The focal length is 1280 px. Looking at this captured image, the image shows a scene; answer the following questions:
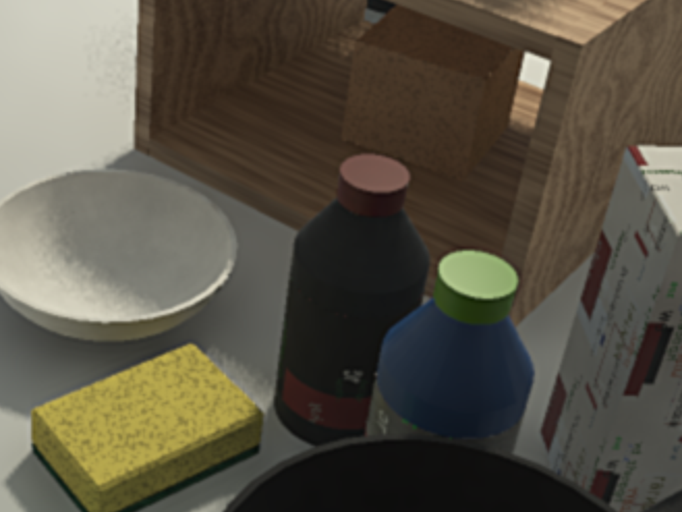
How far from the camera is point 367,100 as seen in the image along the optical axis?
0.804 metres

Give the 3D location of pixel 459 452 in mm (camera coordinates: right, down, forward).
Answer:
(44, 75, 498)

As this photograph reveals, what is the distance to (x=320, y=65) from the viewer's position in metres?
0.908

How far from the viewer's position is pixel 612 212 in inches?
22.18

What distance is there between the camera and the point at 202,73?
82.2cm

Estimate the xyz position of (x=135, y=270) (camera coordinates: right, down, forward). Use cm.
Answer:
(-11.4, 0.8, 70.6)

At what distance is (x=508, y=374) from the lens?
509mm

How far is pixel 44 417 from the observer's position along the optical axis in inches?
22.47

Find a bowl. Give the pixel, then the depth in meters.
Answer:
(106, 253), 0.714 meters

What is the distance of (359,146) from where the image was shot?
825mm

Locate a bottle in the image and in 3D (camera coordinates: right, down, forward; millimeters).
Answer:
(347,301), at (2, 20, 565)

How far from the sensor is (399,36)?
0.797 meters
